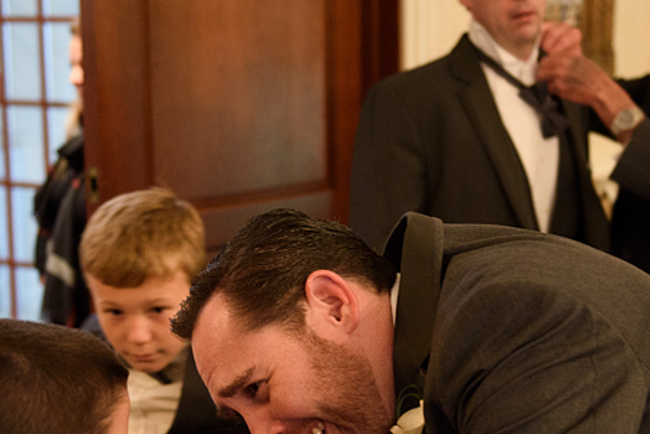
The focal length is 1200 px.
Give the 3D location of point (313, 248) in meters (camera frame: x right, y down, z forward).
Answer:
(-0.01, 0.04, 1.38)

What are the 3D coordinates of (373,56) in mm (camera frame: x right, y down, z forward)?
(152, -501, 3808)

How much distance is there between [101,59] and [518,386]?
6.74ft

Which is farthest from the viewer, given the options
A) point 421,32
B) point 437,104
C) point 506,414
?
point 421,32

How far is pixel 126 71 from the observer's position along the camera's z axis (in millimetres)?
3064

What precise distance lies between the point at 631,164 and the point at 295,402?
1.71 meters

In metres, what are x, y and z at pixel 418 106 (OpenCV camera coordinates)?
(0.22, -0.26, 2.89)

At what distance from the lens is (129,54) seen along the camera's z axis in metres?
3.07

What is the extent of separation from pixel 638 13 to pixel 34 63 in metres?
2.60

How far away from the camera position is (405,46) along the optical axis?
3.77 meters

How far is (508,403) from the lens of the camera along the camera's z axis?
1.14m

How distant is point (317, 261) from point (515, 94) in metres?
1.77

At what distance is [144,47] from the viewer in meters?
3.12

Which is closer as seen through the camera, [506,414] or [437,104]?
[506,414]

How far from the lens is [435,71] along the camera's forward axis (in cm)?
294

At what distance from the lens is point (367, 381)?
1378mm

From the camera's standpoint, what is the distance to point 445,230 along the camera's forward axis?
1426mm

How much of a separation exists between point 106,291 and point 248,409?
0.82m

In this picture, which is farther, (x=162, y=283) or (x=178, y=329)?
(x=162, y=283)

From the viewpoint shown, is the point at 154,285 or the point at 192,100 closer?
the point at 154,285

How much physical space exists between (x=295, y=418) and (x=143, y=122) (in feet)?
6.15

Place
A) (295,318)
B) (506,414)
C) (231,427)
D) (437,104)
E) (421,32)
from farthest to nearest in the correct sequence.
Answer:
(421,32) > (437,104) > (231,427) > (295,318) > (506,414)

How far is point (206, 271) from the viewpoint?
4.70ft
